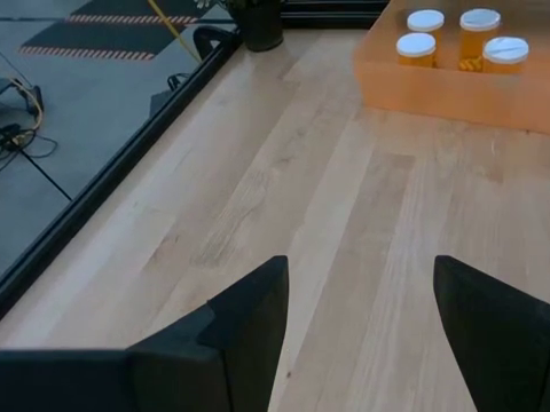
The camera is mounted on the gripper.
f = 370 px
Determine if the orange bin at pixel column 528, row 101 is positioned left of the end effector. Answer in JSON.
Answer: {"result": false}
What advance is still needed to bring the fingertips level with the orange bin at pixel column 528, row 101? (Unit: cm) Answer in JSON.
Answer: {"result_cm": 30.0}
